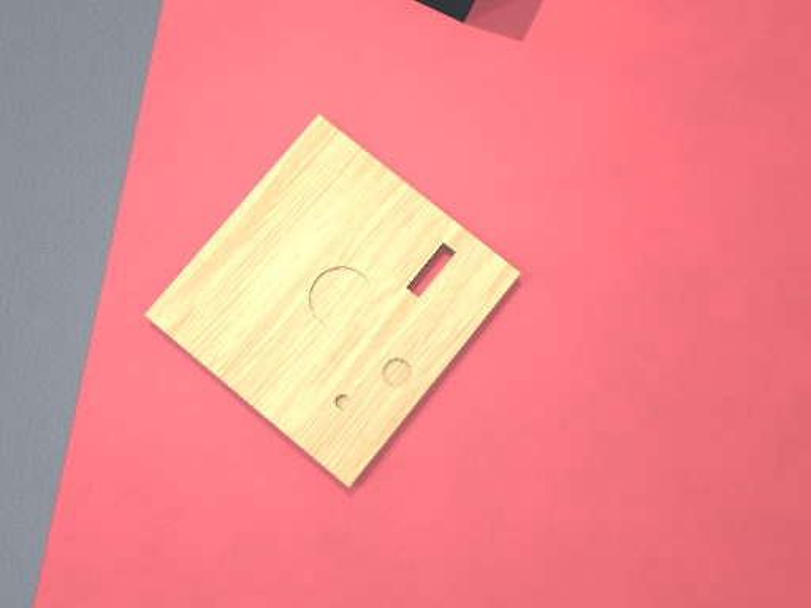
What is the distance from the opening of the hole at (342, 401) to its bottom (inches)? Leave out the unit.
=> 0.3
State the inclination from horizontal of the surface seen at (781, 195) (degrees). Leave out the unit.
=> 0
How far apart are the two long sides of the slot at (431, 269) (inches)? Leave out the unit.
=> 0.5
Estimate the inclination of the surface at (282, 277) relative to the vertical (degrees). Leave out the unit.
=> 90
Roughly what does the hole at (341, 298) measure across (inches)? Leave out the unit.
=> 2.0
